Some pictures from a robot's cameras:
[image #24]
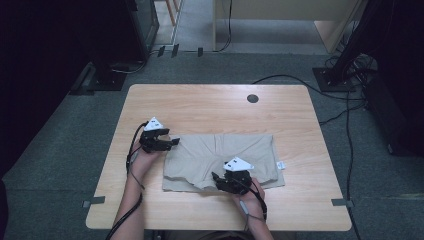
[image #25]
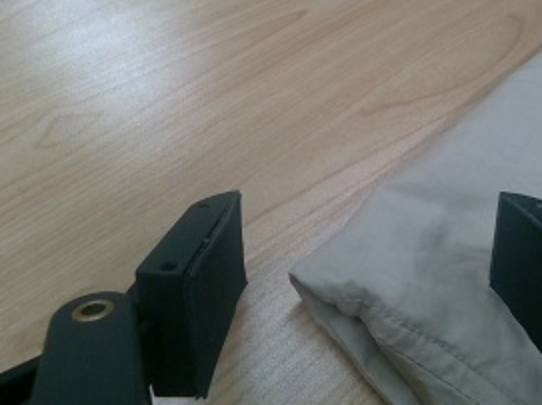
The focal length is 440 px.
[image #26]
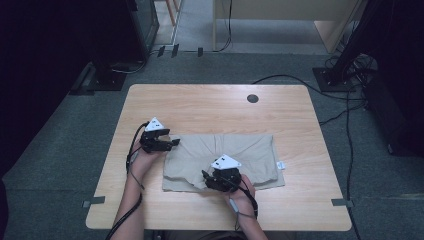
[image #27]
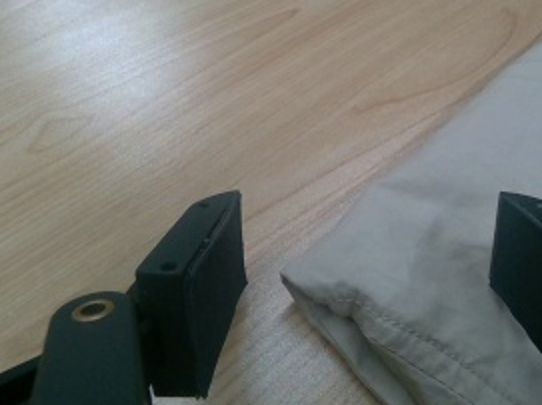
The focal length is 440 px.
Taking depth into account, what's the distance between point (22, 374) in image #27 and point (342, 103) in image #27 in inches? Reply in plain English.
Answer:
Measured in 3D, the distance from point (22, 374) in image #27 to point (342, 103) in image #27 is 5 inches.
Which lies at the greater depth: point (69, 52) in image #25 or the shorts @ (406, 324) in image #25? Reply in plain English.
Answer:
Of point (69, 52) in image #25 and the shorts @ (406, 324) in image #25, the one sitting further away is point (69, 52) in image #25.
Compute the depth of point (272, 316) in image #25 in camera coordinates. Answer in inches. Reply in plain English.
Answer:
The estimated depth of point (272, 316) in image #25 from the camera is 4 inches.
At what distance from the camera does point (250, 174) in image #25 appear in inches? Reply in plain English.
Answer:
The image puts point (250, 174) in image #25 at a depth of 5 inches.
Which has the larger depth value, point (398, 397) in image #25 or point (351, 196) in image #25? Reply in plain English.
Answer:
Of point (398, 397) in image #25 and point (351, 196) in image #25, the camera is farther from point (351, 196) in image #25.
